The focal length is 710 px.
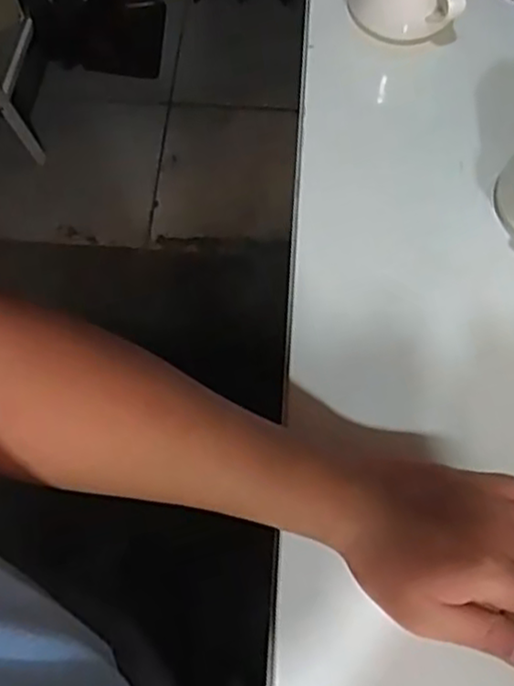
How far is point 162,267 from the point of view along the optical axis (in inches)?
61.10

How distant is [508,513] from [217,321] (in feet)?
3.973

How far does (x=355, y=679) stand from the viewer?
0.394 metres

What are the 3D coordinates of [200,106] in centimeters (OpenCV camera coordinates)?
(-13.8, -57.4, 168.0)

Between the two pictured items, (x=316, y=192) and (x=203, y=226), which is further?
(x=203, y=226)

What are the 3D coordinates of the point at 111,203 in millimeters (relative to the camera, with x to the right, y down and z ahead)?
(-355, -343, 1725)

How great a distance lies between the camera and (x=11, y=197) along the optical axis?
67.94 inches

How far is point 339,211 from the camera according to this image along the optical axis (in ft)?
1.660

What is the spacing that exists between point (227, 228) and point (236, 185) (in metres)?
0.105

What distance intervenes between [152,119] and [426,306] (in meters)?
1.382

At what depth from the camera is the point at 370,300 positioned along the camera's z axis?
48.5 cm

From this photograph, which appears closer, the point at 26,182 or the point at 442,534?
the point at 442,534

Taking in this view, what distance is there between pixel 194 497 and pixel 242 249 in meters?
1.200

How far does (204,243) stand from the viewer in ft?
5.084

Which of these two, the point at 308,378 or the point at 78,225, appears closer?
the point at 308,378

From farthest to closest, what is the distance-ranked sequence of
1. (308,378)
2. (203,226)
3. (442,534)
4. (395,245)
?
(203,226), (395,245), (308,378), (442,534)

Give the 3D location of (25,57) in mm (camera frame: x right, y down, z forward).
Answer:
(-529, -652, 1588)

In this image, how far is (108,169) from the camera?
1.716 meters

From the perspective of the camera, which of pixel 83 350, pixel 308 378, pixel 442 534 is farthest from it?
pixel 308 378

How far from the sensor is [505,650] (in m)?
0.352

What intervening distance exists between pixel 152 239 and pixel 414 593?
1.269 m

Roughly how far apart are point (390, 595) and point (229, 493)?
0.097m

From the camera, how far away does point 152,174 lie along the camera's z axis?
5.604 feet
